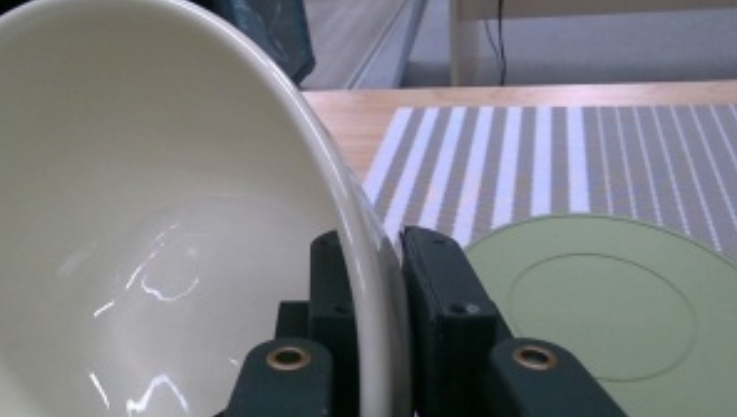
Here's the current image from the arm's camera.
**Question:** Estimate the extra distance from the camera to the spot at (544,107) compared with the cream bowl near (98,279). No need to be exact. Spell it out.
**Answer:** twenty-nine centimetres

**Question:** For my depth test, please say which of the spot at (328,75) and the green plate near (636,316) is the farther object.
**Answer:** the spot at (328,75)

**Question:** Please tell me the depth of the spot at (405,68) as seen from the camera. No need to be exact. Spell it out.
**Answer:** one hundred ninety centimetres

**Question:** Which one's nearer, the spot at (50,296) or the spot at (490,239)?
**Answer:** the spot at (50,296)

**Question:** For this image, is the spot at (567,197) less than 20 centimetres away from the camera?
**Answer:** no

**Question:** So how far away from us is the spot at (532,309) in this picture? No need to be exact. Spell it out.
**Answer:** twenty-eight centimetres

